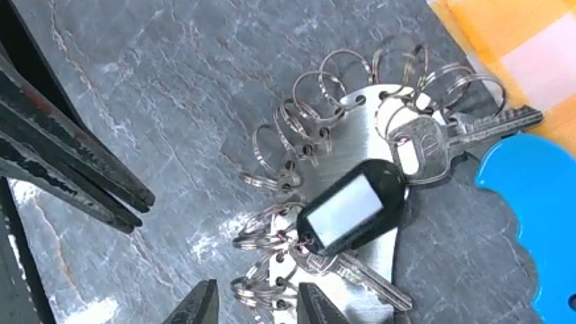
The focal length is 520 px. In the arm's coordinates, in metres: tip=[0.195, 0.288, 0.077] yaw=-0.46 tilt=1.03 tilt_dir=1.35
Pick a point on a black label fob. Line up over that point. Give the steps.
Black label fob: at (353, 208)
Where the gripper would land: (318, 293)
Gap right in the image ≈ 0.018 m
Gap up in the image ≈ 0.031 m
Image right, in the arm's axes = (cos(yaw), sin(yaw)) = (cos(-0.46), sin(-0.46)) = (0.896, -0.444)
Image up, in the arm's axes = (-sin(yaw), cos(yaw)) = (0.444, 0.896)
Move = gap right × image right + gap up × image up = 0.018 × (0.896, -0.444) + 0.031 × (0.444, 0.896) = (0.030, 0.020) m
New position = tip + move = (0.195, 0.288) + (0.030, 0.020) = (0.225, 0.308) m
Length of the move = √(0.030² + 0.020²) = 0.036 m
Lined up before moving (within 0.02 m)? 0.036 ≥ 0.02, so no
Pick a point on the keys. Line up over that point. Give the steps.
Keys: at (426, 150)
Where the gripper would land: (318, 293)
Gap right in the image ≈ 0.044 m
Gap up in the image ≈ 0.053 m
Image right, in the arm's axes = (cos(yaw), sin(yaw)) = (cos(-0.46), sin(-0.46)) = (0.896, -0.444)
Image up, in the arm's axes = (-sin(yaw), cos(yaw)) = (0.444, 0.896)
Move = gap right × image right + gap up × image up = 0.044 × (0.896, -0.444) + 0.053 × (0.444, 0.896) = (0.063, 0.028) m
New position = tip + move = (0.195, 0.288) + (0.063, 0.028) = (0.258, 0.316) m
Length of the move = √(0.063² + 0.028²) = 0.069 m
Lined up before moving (within 0.02 m)? 0.069 ≥ 0.02, so no
